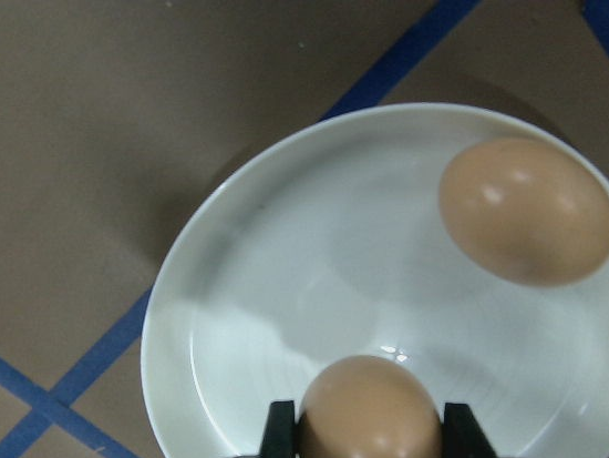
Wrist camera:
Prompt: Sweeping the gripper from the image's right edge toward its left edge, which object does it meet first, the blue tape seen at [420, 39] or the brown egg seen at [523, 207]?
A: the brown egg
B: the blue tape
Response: A

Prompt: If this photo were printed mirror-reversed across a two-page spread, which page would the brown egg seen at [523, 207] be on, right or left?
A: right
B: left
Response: B

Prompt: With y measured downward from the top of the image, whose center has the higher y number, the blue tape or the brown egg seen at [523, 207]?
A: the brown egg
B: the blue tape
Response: A

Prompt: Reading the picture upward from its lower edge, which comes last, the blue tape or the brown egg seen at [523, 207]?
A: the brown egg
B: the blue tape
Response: B

